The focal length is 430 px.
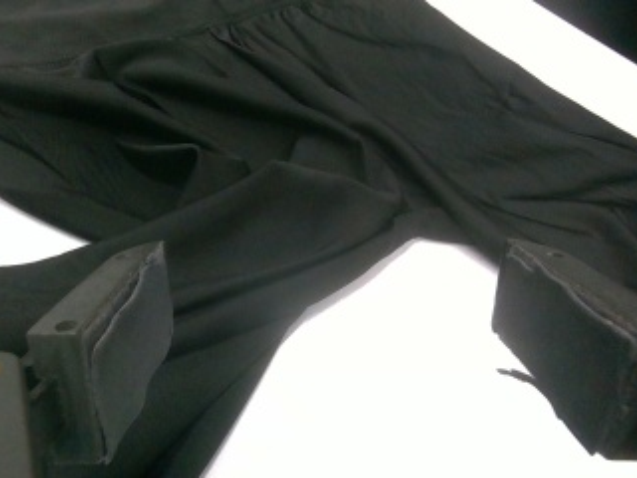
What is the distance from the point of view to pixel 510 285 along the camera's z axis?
94 millimetres

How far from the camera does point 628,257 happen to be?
0.834ft

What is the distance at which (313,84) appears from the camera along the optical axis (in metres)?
0.249

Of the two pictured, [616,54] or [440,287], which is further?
[616,54]

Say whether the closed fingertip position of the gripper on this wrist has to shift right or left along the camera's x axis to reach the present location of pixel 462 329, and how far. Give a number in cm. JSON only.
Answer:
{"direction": "right", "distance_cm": 6.0}

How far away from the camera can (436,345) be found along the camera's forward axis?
183 millimetres

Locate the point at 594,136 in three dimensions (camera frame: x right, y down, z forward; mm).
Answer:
(194, -72, 316)

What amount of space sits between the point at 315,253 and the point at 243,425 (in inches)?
2.73

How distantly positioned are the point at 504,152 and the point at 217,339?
218 mm

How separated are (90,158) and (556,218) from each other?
24.9 centimetres

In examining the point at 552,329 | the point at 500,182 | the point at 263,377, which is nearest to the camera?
the point at 552,329

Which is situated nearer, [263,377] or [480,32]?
[263,377]

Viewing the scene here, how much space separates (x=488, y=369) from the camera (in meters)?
0.184

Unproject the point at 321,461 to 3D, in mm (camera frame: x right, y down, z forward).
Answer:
(1, 74, 143)

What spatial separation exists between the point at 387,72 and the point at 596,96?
194 millimetres

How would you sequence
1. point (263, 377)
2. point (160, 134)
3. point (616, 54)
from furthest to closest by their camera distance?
point (616, 54) → point (160, 134) → point (263, 377)

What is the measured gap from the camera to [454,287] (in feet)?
0.668

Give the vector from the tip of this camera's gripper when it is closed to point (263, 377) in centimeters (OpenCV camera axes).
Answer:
(-2.2, 4.2, 3.8)

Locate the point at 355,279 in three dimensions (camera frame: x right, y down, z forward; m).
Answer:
(0.015, 0.018, 0.188)

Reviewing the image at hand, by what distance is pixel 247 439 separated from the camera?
13.9cm

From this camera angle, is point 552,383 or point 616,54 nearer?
point 552,383

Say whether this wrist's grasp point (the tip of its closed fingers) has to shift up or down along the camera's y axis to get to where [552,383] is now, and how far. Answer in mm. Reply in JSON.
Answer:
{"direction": "down", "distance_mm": 19}

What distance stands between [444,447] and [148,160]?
165mm

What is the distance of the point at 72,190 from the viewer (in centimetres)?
17.0

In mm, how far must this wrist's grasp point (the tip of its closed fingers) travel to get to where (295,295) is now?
56

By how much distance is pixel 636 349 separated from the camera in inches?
2.59

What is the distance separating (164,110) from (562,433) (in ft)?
0.741
